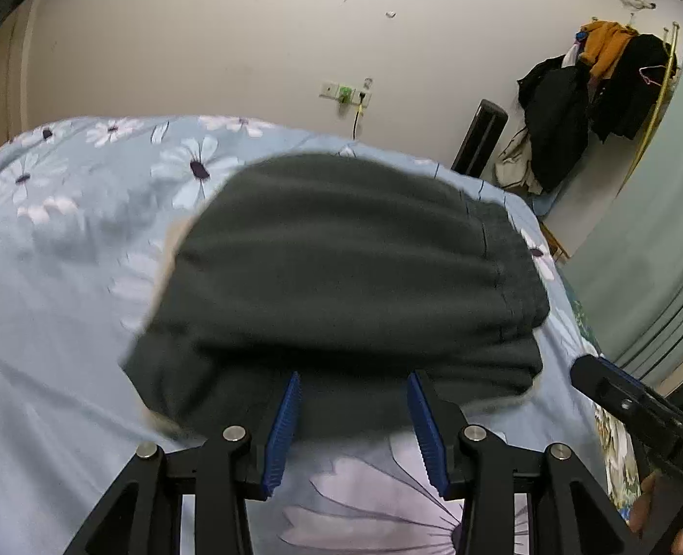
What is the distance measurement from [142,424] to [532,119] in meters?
1.693

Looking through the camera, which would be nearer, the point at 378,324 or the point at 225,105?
the point at 378,324

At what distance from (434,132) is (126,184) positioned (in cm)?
149.6

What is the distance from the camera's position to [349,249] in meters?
0.155

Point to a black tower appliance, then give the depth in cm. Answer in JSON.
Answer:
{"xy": [479, 137], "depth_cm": 122.7}

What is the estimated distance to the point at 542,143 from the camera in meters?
1.105

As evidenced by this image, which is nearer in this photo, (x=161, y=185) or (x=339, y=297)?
(x=339, y=297)

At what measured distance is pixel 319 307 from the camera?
0.137 metres

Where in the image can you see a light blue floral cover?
[61, 277]

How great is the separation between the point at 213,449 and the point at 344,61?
1.595 metres

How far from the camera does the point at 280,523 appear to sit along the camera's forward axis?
0.127m

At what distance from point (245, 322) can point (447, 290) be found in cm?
10.5

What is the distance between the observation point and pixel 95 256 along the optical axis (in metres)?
0.192

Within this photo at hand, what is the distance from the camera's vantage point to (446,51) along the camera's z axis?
1.106 metres

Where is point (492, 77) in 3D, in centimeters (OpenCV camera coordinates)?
(75.4, -104.4, 114.6)

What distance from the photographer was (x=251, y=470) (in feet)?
0.204

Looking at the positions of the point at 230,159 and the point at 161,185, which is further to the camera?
the point at 230,159

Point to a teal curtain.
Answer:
[669,239]

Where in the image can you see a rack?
[657,110]

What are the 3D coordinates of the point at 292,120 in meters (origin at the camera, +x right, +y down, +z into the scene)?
(-0.258, -0.826, 1.418)

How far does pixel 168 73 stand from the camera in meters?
1.186
